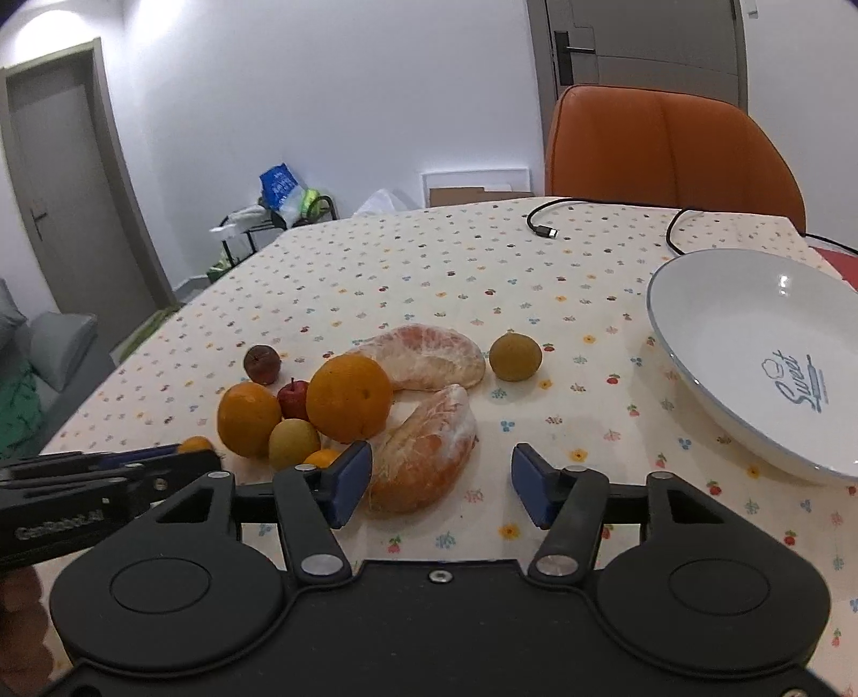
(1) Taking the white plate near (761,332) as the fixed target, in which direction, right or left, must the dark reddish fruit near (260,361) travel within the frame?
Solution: right
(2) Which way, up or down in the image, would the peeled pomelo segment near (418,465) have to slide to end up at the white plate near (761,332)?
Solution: up
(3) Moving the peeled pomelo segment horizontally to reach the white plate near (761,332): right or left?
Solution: right
